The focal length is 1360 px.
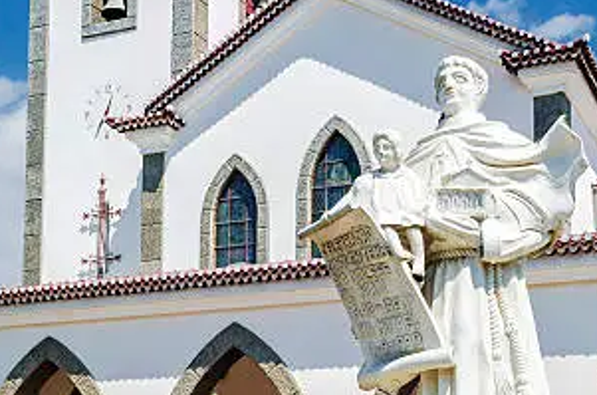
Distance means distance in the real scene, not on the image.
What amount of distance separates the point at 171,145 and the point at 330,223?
47.6 feet

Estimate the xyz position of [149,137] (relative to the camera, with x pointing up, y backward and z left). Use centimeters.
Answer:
(96, -2206, 241)

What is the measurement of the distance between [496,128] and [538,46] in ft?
38.3

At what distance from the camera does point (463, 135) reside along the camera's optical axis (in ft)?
26.1

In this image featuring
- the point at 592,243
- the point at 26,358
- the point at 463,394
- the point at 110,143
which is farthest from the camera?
the point at 110,143

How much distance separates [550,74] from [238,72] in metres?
5.19

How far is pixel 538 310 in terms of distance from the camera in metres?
16.7

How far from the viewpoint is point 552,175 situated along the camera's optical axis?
7826 millimetres

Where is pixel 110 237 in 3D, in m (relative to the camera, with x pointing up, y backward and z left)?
(-0.67, -23.22, 3.21)

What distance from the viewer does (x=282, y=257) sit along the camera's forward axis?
20.9 metres

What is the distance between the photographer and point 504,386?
24.8ft

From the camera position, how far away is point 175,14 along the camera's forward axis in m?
24.2

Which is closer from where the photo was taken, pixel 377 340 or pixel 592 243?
pixel 377 340

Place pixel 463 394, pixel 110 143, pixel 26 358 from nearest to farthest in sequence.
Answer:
pixel 463 394 → pixel 26 358 → pixel 110 143

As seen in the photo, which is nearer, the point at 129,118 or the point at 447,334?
the point at 447,334

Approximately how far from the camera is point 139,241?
22467 millimetres

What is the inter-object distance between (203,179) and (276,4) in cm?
301

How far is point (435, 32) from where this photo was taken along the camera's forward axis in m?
20.2

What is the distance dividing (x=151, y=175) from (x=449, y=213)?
1465 centimetres

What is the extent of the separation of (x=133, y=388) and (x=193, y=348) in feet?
3.70

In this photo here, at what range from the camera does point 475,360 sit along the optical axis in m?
7.57

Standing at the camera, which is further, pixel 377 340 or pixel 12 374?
pixel 12 374

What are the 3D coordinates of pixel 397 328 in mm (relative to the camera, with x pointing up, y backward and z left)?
(-737, -7684, -559)
